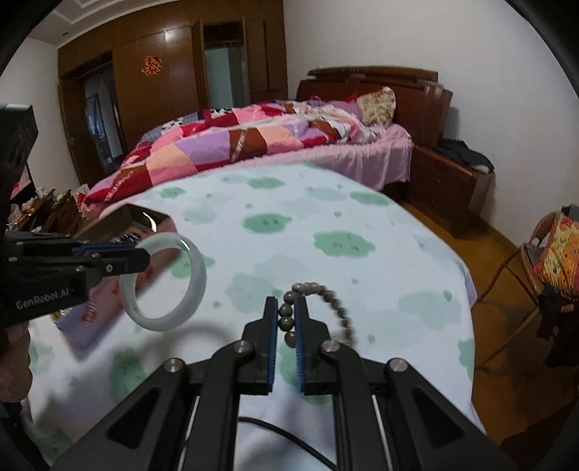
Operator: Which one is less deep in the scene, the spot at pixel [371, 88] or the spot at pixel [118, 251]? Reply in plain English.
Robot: Of the two, the spot at pixel [371, 88] and the spot at pixel [118, 251], the one nearest the camera is the spot at pixel [118, 251].
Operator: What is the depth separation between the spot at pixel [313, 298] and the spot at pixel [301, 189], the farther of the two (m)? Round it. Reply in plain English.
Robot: The range offset of the spot at pixel [301, 189] beyond the spot at pixel [313, 298] is 0.16 meters.
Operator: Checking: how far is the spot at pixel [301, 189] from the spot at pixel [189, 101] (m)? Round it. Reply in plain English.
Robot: The distance from the spot at pixel [301, 189] to the spot at pixel [189, 101] is 3.24 meters.
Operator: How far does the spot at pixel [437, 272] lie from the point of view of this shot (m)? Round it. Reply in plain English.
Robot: The camera is separated from the spot at pixel [437, 272] by 0.20 meters.
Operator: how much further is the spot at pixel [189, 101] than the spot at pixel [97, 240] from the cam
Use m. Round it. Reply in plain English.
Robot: Behind the spot at pixel [97, 240], at a greater camera distance, sits the spot at pixel [189, 101], by 2.23 meters.
